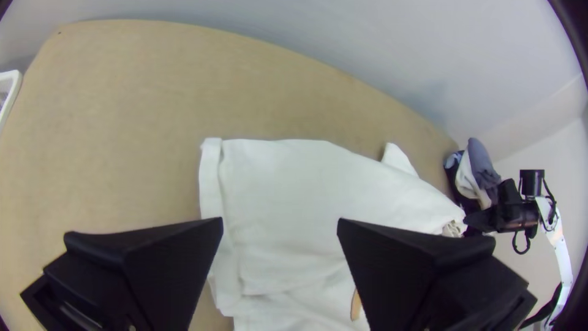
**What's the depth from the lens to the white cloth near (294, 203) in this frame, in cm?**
22.8cm from the camera.

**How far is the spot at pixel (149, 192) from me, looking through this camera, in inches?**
Somewhere near 7.1in.

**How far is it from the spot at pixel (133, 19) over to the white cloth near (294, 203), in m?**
About 0.384m, straight-line.

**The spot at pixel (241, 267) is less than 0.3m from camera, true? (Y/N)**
Y.

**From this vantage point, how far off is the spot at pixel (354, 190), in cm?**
It's roughly 23.4cm from the lens.

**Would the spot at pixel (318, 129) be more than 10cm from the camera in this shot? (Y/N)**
Y.

